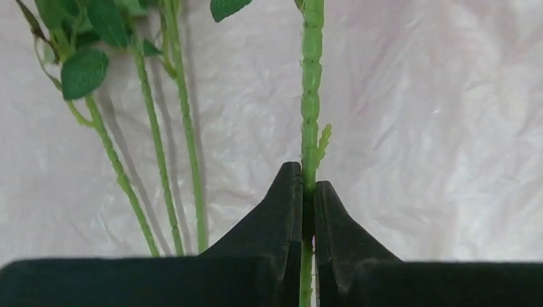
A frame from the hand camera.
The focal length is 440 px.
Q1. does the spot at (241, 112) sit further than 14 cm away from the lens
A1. Yep

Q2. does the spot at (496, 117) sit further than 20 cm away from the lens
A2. Yep

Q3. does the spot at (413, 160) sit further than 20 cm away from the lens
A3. Yep

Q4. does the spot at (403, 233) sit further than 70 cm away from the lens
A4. Nope

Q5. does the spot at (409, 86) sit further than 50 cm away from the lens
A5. Nope

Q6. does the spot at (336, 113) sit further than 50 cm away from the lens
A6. Nope

